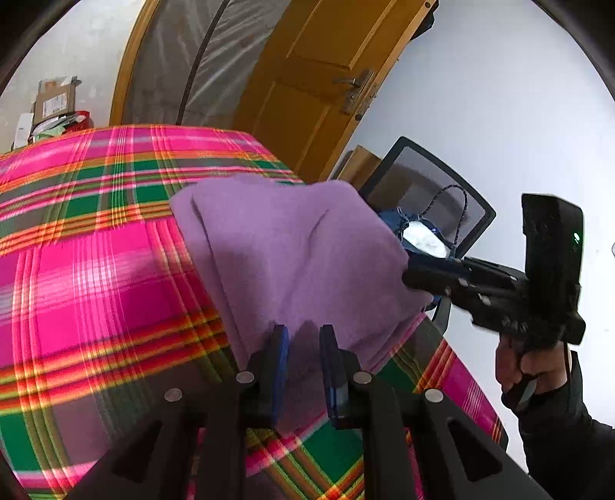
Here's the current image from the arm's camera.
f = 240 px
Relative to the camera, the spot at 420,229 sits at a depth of 65.9 centimeters.
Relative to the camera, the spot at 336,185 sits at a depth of 24.8 centimeters.
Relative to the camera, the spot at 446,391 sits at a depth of 18.8 centimeters.
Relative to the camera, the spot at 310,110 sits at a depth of 79.1 centimeters.
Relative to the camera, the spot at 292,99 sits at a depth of 87.0 centimeters.
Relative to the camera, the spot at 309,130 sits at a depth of 81.5 centimeters.
